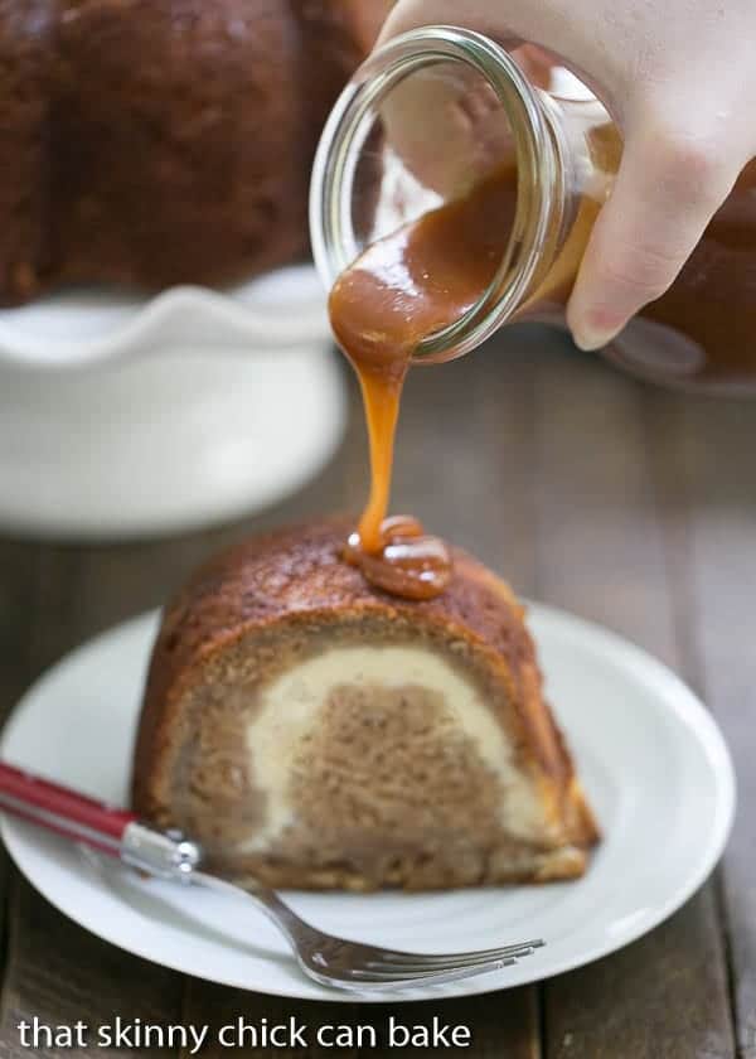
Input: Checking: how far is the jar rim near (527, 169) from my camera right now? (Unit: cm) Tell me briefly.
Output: Somewhere near 50.5 centimetres.
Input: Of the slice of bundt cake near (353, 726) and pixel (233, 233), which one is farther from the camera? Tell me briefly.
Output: Looks like pixel (233, 233).
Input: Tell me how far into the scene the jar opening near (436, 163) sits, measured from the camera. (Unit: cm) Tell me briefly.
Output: It's 54.7 centimetres away.
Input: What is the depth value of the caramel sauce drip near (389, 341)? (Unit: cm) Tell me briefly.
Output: About 51.7 centimetres from the camera.
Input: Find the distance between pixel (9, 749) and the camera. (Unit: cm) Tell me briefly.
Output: Somewhere near 59.4 centimetres.
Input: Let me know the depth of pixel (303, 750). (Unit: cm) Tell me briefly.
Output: It's about 57.0 centimetres away.
